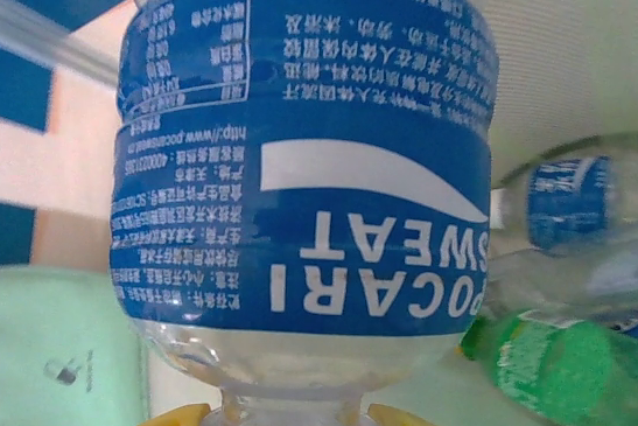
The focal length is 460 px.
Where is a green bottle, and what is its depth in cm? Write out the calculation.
Position in the image: (580, 374)
Endpoints: (552, 422), (596, 325)
Size in the image = √((596 − 552)² + (422 − 325)²) = 107 px
Real size ≈ 6.0 cm
Distance = focal length × real size / size in the image = 460 × 6.0 / 107 = 25.8 cm
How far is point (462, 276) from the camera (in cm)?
7.7
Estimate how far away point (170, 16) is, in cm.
7.2
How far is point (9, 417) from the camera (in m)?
0.50
